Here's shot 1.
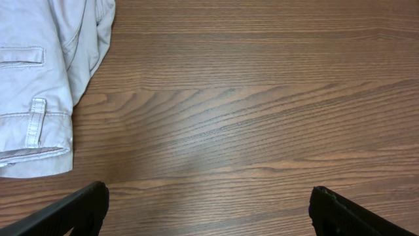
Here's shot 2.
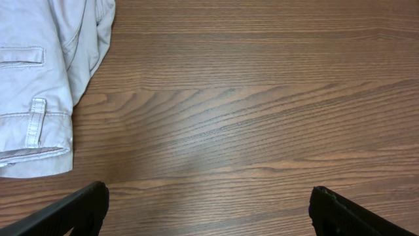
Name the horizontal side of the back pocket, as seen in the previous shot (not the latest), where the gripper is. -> right
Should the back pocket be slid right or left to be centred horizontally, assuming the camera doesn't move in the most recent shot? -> right
